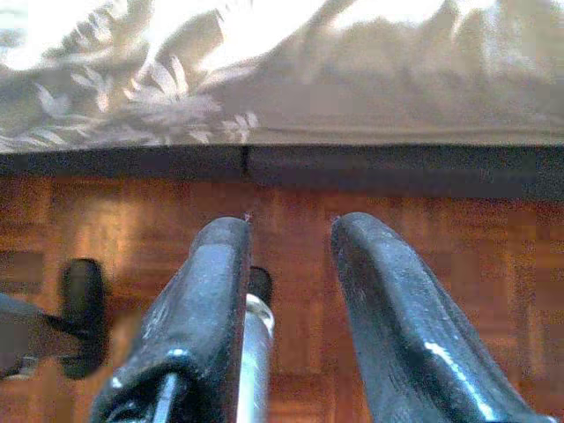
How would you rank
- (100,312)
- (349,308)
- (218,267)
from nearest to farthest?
(218,267) < (349,308) < (100,312)

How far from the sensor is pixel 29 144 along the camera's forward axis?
40.5 centimetres

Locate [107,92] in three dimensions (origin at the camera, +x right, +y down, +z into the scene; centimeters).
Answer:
(-15.6, -10.4, 31.6)

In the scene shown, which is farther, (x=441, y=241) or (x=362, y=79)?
(x=441, y=241)

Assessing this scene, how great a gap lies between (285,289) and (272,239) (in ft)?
0.328

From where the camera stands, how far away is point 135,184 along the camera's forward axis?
688 millimetres

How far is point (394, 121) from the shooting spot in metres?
0.380

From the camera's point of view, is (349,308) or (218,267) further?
(349,308)

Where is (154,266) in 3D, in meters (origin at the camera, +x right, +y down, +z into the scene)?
(-0.243, 0.109, 0.678)

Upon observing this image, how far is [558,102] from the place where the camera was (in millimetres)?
355

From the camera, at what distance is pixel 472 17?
10.79 inches

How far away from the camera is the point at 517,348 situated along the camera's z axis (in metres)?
0.679

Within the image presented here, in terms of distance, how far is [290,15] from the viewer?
0.266 m

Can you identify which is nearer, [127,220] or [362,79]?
[362,79]

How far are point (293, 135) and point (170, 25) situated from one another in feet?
0.552

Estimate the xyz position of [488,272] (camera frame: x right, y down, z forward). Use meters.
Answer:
(0.403, 0.123, 0.689)

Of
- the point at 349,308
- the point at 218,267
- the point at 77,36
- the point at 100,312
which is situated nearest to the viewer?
the point at 218,267

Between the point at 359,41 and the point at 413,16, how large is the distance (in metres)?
0.043

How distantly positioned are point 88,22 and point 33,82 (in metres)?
0.084

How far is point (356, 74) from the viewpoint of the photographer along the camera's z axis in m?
0.315

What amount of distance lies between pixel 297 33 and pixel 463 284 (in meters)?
0.602

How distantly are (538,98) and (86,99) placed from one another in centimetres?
43.5

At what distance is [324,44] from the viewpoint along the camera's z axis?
28.5cm
